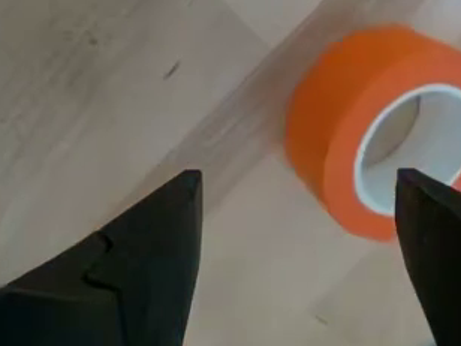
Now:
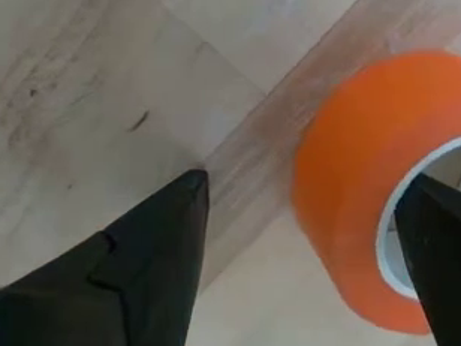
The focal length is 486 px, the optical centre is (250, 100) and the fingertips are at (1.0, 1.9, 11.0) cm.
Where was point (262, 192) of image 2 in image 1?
[263, 129]
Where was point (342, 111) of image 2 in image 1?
[328, 66]
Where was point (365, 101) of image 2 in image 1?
[347, 56]
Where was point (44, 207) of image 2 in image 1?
[91, 136]
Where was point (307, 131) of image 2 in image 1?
[301, 80]
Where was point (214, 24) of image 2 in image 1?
out of view
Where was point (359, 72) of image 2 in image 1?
[341, 36]
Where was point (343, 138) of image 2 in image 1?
[331, 83]
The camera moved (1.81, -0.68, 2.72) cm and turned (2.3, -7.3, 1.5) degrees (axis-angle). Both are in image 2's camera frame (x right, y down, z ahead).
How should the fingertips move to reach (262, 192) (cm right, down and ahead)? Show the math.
In image 1: (263, 129)
Lens distortion: small
With the camera's turn undone = (263, 129) rotated by (-2.3, 7.3, -1.5) degrees = (327, 148)
Shift in x = 327 - 262 = 65 px
Pixels from centre = 327 - 250 = 77 px
Depth = (focal length * move right - pixels from centre * move ahead) / shift = (486 * 1.81 - 77 * 2.72) / 65 = (879.66 - 209.44) / 65 = 670.22 / 65 = 10.3 cm
Right of the camera = (x - centre x) * depth / focal length = (262 - 250) * 10.3 / 486 = 0.3 cm
Down from the camera = (y - centre y) * depth / focal length = (192 - 100) * 10.3 / 486 = 1.9 cm
Offset = (right, down, depth) - fingertips = (0.3, 1.9, 10.3) - (1.0, 1.9, 11.0) = (-0.7, 0.0, -0.7) cm
Is that point where the fingertips would close? yes
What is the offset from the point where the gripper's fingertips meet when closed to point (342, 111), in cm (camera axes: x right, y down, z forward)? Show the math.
In image 1: (328, 66)
Lens distortion: small
With the camera's turn undone = (328, 66) rotated by (-2.3, 7.3, -1.5) degrees = (392, 82)
Shift in x = 392 - 342 = 50 px
Pixels from centre = 392 - 250 = 142 px
Depth = (focal length * move right - pixels from centre * move ahead) / shift = (486 * 1.81 - 142 * 2.72) / 50 = (879.66 - 386.24) / 50 = 493.42 / 50 = 9.9 cm
Right of the camera = (x - centre x) * depth / focal length = (342 - 250) * 9.9 / 486 = 1.9 cm
Down from the camera = (y - centre y) * depth / focal length = (111 - 100) * 9.9 / 486 = 0.2 cm
Offset = (right, down, depth) - fingertips = (1.9, 0.2, 9.9) - (1.0, 1.9, 11.0) = (0.9, -1.7, -1.1) cm
Is that point where the fingertips would close? no
